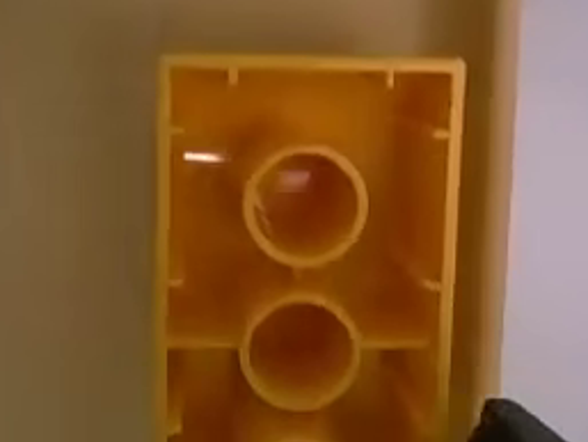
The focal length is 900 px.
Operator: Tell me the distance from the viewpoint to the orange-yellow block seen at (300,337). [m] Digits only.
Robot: 0.102
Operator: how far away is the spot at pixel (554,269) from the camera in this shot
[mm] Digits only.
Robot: 127
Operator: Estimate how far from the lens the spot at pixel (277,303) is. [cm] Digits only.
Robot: 9.8
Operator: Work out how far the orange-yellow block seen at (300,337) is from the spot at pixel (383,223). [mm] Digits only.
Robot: 16
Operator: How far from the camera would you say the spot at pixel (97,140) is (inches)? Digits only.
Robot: 4.5
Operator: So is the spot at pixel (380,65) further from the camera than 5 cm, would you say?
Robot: Yes.
